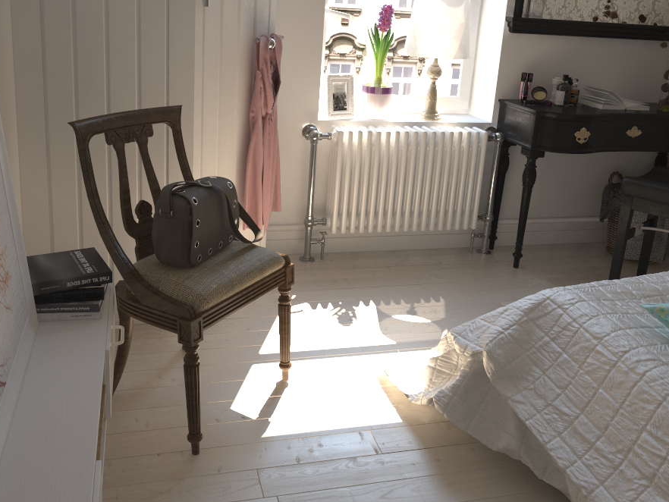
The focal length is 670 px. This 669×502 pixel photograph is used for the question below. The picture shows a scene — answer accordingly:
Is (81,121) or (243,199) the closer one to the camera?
(81,121)

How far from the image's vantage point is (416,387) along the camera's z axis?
2.27 metres

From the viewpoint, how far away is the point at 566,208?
12.6 ft

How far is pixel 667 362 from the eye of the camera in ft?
5.38

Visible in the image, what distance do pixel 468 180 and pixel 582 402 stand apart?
6.08 ft

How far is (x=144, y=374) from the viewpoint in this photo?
233cm

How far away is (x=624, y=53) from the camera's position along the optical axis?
357 cm

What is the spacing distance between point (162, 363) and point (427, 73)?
197 cm

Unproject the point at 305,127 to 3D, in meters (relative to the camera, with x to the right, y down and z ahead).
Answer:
(-0.14, -0.60, 3.22)

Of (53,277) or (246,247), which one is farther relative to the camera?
(246,247)

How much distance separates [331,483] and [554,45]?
2.56m

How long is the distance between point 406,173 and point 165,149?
133cm

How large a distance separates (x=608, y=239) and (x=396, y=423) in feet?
7.15

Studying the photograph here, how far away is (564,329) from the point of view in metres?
1.89

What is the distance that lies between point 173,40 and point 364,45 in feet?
4.49

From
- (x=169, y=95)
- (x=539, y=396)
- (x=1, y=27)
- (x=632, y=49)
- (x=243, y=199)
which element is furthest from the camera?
(x=632, y=49)

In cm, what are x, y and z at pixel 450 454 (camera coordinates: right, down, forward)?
(34, 60, 207)

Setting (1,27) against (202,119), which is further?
(202,119)

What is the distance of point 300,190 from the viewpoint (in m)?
3.35

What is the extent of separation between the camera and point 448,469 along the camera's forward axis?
2007 millimetres

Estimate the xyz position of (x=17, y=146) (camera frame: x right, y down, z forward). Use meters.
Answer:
(-1.11, -0.36, 2.29)

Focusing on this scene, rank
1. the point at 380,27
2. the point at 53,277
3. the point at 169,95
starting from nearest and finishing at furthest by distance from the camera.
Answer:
the point at 53,277 → the point at 169,95 → the point at 380,27

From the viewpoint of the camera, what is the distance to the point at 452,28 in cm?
318
